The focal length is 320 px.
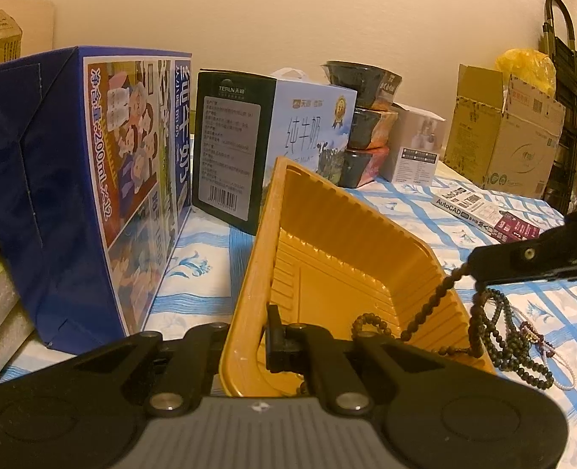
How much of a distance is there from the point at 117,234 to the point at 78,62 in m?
0.111

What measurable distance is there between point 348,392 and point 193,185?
1.375ft

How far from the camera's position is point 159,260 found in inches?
11.46

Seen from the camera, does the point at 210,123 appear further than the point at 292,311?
Yes

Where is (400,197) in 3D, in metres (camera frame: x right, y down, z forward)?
(0.240, -0.077, 0.643)

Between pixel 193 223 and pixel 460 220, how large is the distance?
524mm

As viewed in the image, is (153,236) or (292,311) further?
(153,236)

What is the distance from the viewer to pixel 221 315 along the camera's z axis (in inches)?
11.04

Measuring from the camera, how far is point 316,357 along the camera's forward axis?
0.081 meters

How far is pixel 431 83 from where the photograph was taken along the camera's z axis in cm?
121.5

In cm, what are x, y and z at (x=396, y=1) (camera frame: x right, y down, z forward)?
(47.8, -96.4, 100.5)

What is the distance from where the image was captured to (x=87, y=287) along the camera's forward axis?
0.562 ft

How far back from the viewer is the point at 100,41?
0.904 meters

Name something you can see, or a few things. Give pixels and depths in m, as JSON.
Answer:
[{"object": "blue milk carton", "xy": [55, 185], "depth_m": 0.136}]

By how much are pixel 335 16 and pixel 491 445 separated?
134.0 centimetres

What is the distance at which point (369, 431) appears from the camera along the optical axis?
0.163 feet

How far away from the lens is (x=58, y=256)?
0.519ft

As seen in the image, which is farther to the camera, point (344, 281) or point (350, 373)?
point (344, 281)
